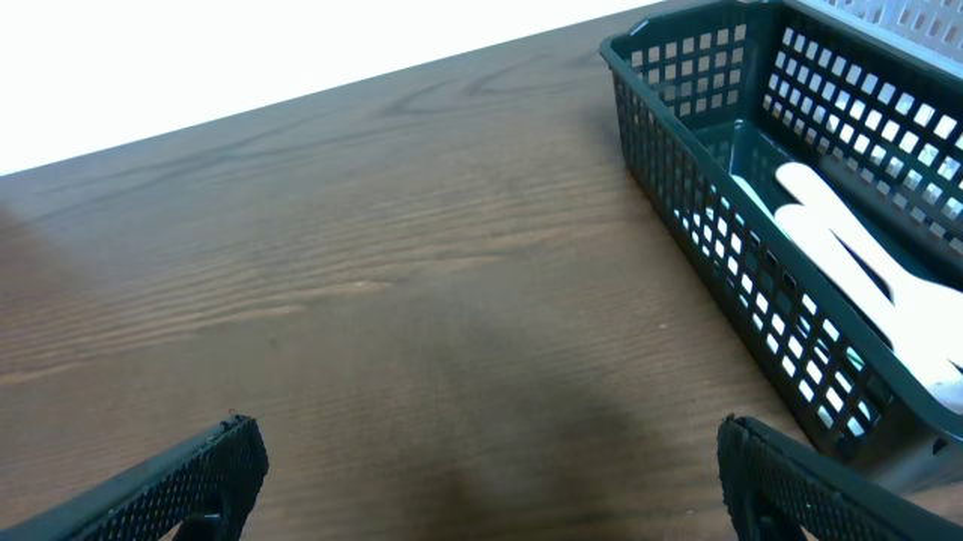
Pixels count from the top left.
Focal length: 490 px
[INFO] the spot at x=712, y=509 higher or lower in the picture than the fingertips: lower
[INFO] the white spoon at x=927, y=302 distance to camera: 234 millimeters
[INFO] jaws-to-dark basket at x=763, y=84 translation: 197 millimeters right; 40 millimeters up; 294 millimeters forward
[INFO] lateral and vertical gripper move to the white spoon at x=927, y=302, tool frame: 214 millimeters right; 44 millimeters down
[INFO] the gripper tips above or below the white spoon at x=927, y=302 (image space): below
